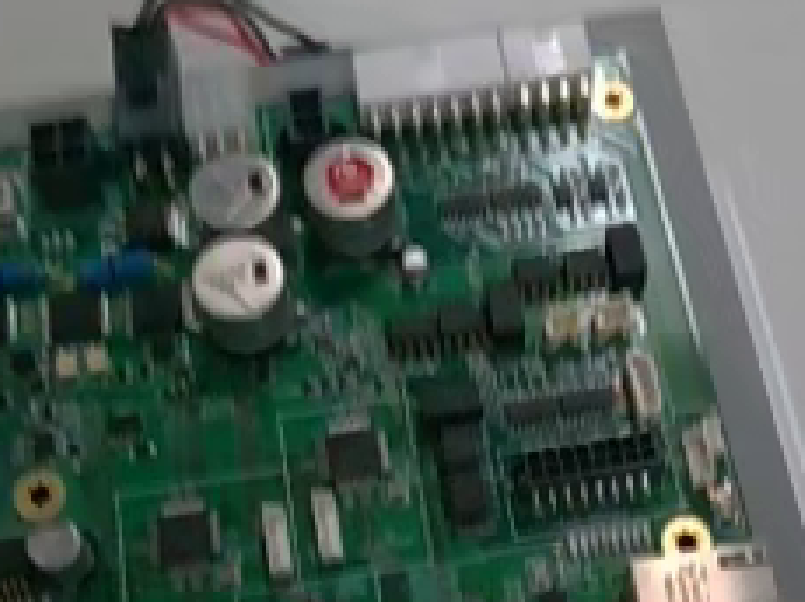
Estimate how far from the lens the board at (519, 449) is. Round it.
26 centimetres

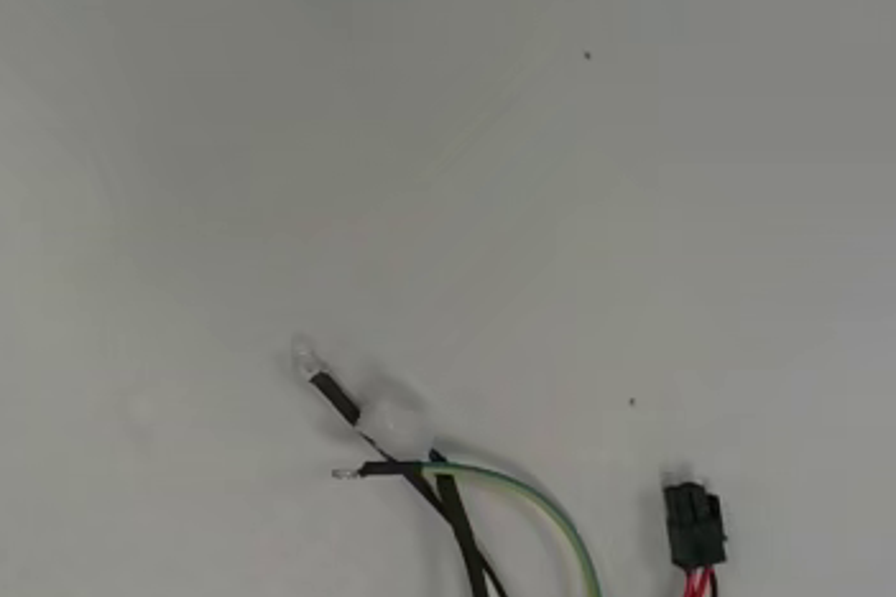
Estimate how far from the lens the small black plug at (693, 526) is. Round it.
31 centimetres

